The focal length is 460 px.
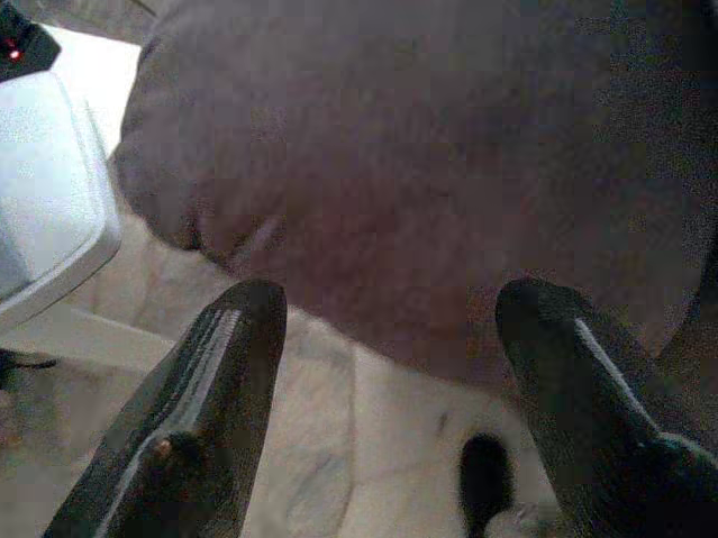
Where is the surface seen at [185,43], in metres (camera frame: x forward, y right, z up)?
(0.173, -0.066, 0.086)

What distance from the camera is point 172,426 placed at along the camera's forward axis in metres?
0.058

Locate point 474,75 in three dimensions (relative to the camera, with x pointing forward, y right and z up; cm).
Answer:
(15.0, 3.8, 6.4)

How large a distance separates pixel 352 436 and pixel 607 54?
24.88 inches

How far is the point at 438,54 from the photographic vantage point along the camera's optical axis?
15.3 centimetres

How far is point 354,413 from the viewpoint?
0.698 metres

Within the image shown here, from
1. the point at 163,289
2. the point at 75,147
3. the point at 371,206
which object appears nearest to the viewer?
the point at 371,206

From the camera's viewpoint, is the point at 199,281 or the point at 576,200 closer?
the point at 576,200

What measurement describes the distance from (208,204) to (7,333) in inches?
16.05

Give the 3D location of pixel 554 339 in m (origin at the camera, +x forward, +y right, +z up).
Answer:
(0.076, 0.033, -0.012)

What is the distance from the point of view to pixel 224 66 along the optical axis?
0.162 m

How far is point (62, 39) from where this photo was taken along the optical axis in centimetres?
53.5

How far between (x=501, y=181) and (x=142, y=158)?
0.131m

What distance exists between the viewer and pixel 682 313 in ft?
0.602

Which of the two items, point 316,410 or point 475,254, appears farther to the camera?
point 316,410

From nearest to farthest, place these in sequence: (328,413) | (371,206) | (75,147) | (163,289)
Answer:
(371,206)
(75,147)
(328,413)
(163,289)

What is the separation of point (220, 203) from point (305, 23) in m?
0.070

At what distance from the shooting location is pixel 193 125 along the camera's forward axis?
162 millimetres

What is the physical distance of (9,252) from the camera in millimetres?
386

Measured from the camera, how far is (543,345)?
0.263 ft

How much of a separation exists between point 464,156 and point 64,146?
0.431 metres

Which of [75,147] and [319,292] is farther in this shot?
[75,147]

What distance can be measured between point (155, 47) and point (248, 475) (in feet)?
0.575
